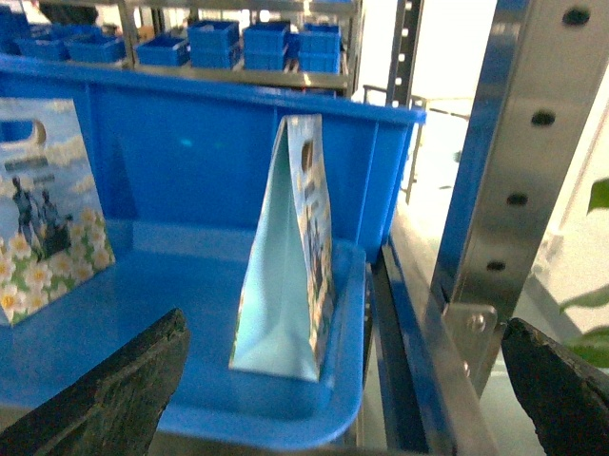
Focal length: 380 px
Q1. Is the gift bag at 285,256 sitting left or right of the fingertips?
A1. left

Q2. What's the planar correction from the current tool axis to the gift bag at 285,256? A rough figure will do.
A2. left: 3 centimetres / down: 6 centimetres

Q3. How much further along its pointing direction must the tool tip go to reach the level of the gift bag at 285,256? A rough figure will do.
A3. 13 centimetres

